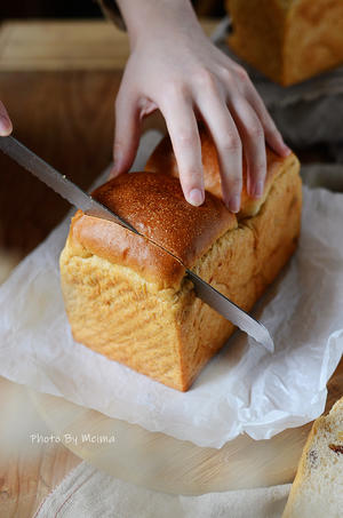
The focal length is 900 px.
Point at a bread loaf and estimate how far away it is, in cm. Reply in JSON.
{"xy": [157, 284], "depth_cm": 60.5}
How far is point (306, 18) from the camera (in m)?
0.87
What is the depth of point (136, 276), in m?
0.62
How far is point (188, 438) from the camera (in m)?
0.62
